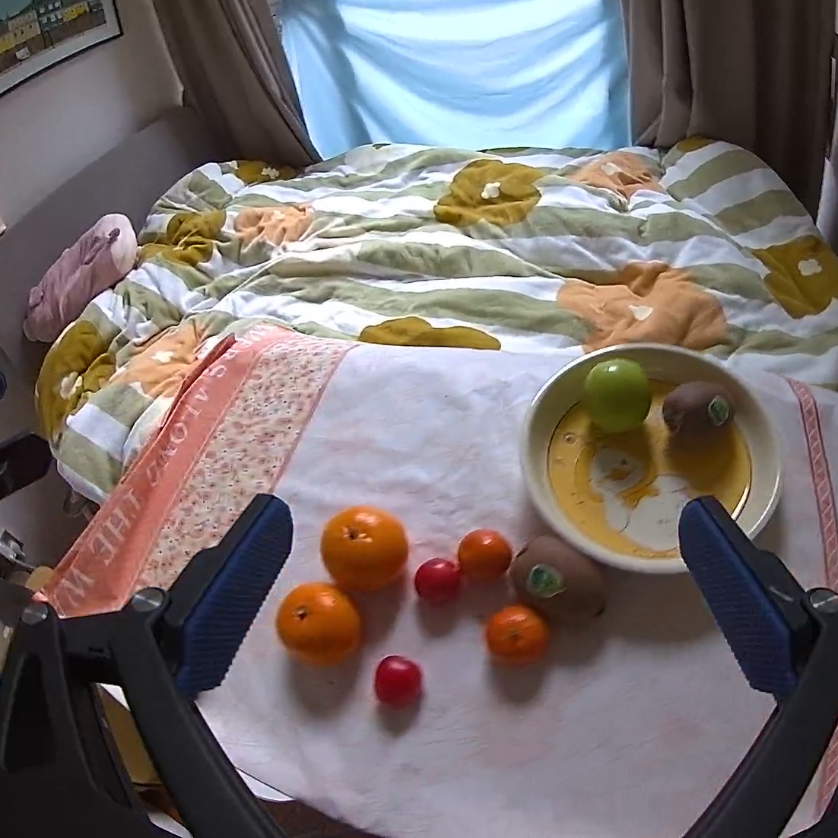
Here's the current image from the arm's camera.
To decrease the gap between the red tomato seen at (398, 678) and the green apple by moving only the red tomato seen at (398, 678), do I sweep it right or left in the image?
right

Drawing a vertical line through the green apple, how many of the red tomato seen at (398, 678) and the green apple lie strictly to its right in the picture: one or none?
none

When handing tools across in bottom-to-top image order, which of the red tomato seen at (398, 678) or the green apple passes over last?
the green apple

